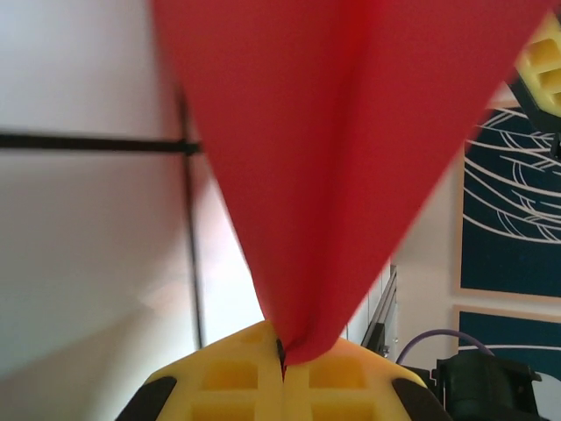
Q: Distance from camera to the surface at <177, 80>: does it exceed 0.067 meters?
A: yes
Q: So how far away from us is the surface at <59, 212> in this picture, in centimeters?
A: 7.3 centimeters
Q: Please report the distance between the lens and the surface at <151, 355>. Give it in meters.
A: 0.097 meters
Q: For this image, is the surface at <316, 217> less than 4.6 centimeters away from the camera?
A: no
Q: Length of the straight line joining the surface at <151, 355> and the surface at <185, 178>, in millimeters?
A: 53 millimeters
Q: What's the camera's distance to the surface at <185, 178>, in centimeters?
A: 10.9 centimeters
